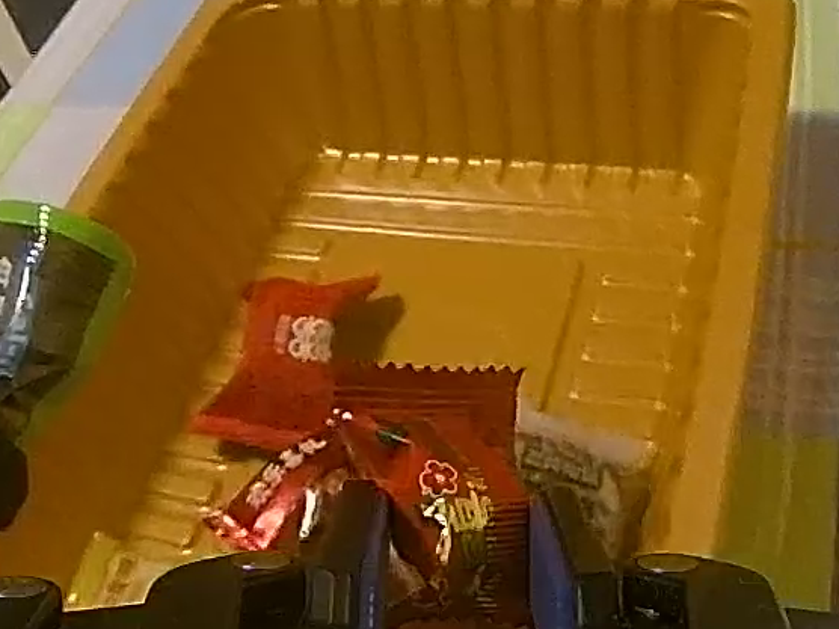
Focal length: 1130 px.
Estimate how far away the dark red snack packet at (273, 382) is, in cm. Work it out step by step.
Actual size ~ 5.5 cm
Edge pixels: (251, 445), (309, 282)
Apparent size = sqrt((309 - 251)**2 + (445 - 282)**2) = 173 px
Distance from the camera = focal length * actual size / apparent size = 1130 * 5.5 / 173 = 35.9 cm
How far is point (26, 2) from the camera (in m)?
1.029
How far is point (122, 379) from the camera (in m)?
0.342
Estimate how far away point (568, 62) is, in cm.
38.4
